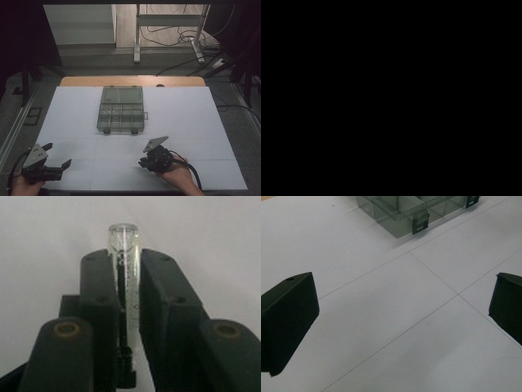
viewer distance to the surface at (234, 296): 6 in.
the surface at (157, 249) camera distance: 6 in.
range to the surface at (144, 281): 4 in.
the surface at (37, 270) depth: 6 in.
